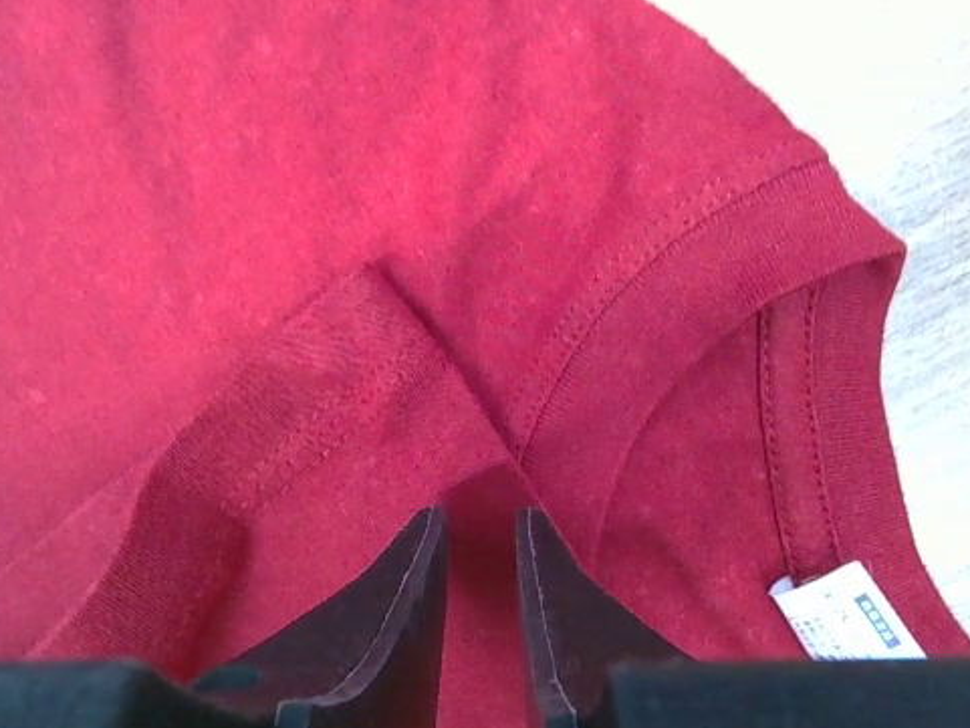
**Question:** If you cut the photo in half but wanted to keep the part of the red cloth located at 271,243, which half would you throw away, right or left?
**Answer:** Right

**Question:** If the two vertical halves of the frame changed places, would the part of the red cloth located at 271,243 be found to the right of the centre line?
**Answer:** Yes

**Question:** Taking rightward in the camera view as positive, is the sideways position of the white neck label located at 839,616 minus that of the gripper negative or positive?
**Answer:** Positive

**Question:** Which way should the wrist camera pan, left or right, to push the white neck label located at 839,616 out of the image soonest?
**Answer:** Left

